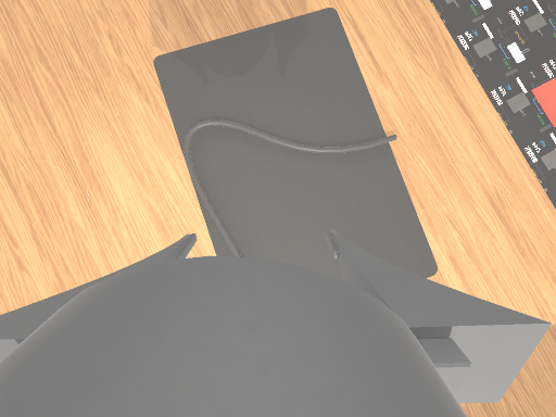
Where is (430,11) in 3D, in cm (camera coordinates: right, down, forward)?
(18.9, -24.5, 26.4)

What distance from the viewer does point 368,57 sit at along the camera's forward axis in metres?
0.26

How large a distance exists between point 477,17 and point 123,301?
203.5cm

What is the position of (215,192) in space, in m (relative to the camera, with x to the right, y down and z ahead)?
(-0.068, -0.017, 0.233)

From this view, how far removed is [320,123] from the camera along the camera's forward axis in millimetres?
245

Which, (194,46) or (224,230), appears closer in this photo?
(224,230)

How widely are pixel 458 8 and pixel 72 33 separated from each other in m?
1.90

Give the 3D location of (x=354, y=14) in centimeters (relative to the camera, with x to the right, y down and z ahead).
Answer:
(9.3, -23.6, 25.9)

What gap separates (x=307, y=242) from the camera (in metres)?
0.23

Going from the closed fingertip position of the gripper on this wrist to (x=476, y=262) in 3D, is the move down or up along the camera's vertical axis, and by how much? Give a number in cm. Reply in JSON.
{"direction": "down", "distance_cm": 4.7}

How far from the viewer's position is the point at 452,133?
0.826 feet

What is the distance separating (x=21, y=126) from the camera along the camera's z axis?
23.0 centimetres

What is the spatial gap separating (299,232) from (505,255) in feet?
0.78

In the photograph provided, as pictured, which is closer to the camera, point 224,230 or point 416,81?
point 224,230

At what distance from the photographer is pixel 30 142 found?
22.9 cm

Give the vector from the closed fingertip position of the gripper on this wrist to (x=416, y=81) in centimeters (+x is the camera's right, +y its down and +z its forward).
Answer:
(17.5, -16.6, 14.1)

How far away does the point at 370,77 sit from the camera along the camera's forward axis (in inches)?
9.95

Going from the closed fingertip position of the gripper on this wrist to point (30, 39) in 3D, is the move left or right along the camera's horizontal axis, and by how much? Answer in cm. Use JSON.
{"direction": "left", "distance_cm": 26.8}

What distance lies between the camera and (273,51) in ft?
0.82

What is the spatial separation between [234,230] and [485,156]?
30.6cm

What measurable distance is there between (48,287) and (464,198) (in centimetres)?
46.1

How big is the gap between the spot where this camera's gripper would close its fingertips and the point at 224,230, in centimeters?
12.0

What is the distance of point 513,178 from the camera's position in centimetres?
25.1

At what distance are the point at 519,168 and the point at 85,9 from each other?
53.9 centimetres
